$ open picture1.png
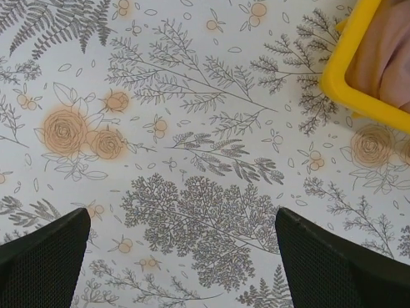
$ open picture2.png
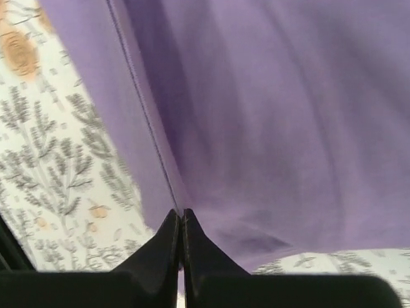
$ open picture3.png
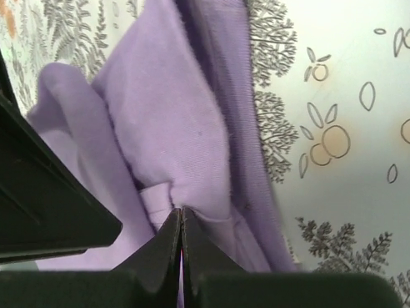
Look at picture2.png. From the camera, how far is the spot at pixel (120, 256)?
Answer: 10.0 inches
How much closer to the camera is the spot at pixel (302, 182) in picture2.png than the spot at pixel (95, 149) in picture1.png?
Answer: 5.2 inches
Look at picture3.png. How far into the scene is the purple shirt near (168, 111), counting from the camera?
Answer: 6.0 inches
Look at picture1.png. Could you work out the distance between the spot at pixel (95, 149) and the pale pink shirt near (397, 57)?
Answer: 9.9 inches
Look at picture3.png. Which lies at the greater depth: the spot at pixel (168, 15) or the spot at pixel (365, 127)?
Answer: The spot at pixel (168, 15)
